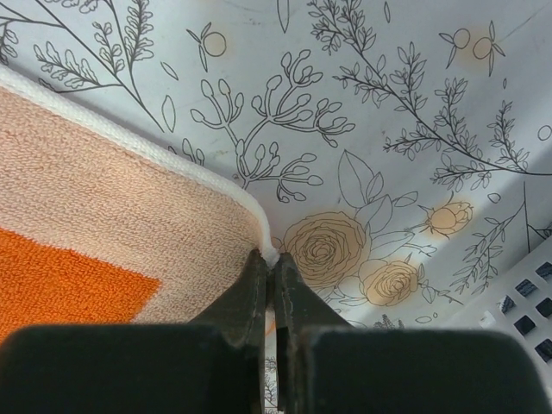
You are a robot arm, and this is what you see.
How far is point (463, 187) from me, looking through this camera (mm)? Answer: About 153 mm
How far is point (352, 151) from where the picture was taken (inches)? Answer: About 5.4 in
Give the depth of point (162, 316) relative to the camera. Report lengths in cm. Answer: About 15.8 cm
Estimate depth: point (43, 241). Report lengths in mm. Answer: About 131 mm
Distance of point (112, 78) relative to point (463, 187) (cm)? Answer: About 13.6 cm
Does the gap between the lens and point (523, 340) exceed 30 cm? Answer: No
